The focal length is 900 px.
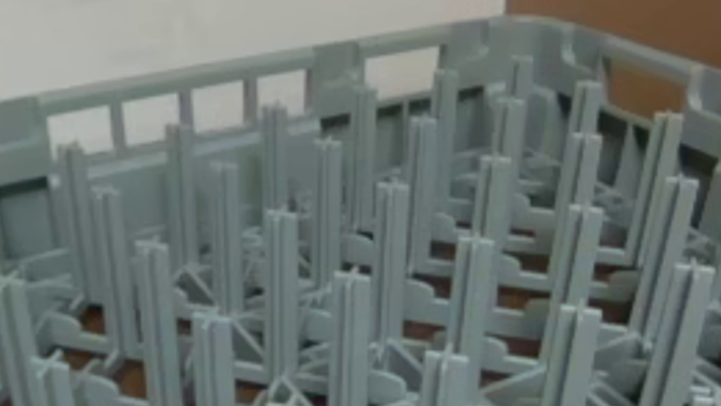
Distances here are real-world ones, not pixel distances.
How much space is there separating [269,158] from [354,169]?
0.058 metres

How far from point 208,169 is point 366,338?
0.595 ft

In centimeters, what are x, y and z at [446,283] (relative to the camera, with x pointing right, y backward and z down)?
(4.3, -47.6, 4.3)

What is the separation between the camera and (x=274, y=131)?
47.5 cm

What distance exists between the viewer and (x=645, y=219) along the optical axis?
48.0cm

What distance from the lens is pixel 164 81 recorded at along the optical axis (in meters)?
0.464

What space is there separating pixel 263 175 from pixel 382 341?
0.124 meters

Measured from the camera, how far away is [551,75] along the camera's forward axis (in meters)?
0.561

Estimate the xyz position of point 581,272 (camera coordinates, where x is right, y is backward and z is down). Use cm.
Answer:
(10.0, -42.7, 3.3)

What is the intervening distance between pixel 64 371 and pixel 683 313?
221 mm

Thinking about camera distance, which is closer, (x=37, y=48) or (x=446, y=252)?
(x=446, y=252)

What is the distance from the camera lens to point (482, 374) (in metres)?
0.398

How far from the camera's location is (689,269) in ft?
1.087

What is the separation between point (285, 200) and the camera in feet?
1.584

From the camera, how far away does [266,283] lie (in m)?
0.363

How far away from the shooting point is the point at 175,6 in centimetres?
61.1

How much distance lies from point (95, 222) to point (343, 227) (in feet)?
0.469

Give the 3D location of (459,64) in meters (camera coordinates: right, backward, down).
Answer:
(0.057, -0.549, -0.081)

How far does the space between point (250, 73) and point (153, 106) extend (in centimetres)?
6.6
